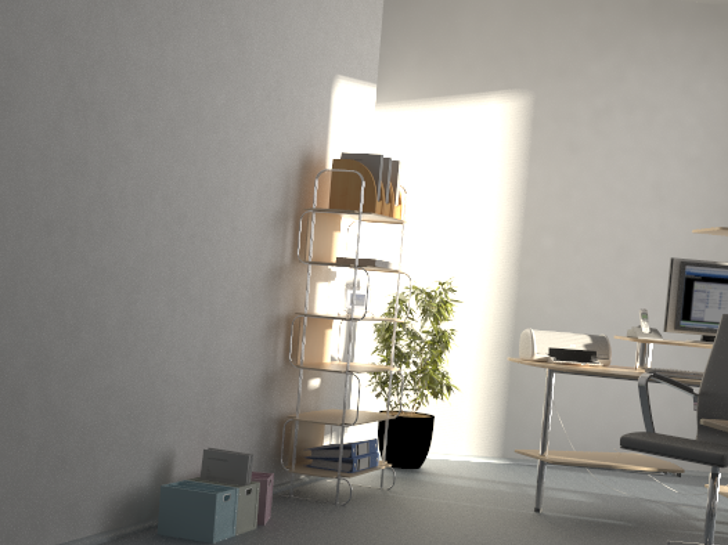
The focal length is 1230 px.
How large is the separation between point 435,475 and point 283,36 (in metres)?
2.63

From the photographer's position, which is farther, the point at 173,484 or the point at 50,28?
the point at 173,484

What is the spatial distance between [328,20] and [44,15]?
2.26 metres

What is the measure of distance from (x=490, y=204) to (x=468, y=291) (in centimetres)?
56

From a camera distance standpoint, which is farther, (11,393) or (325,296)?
(325,296)

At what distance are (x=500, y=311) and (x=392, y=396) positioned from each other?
33.8 inches

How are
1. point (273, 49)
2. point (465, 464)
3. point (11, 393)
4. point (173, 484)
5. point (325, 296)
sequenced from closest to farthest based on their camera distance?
point (11, 393) < point (173, 484) < point (273, 49) < point (325, 296) < point (465, 464)

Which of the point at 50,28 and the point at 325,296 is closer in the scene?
the point at 50,28

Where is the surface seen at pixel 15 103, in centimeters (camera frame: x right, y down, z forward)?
(-110, -53, 400)

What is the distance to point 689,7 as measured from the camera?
7.78 metres

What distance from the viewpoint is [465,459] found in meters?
7.62

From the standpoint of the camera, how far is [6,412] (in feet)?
13.3

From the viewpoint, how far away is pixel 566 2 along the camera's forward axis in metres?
7.71

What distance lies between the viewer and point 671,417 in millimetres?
7761

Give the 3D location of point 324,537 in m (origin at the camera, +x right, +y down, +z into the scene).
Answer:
(-0.16, 1.08, 4.95)

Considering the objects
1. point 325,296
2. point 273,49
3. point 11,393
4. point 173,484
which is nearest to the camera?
point 11,393

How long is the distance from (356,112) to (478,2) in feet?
5.10

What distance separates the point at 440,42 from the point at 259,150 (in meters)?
2.44

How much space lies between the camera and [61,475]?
14.2 feet

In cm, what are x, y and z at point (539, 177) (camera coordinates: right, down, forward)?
(110, -59, 770)

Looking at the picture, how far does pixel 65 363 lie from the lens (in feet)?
14.2

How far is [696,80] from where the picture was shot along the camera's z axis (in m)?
7.79

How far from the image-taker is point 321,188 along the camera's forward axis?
245 inches
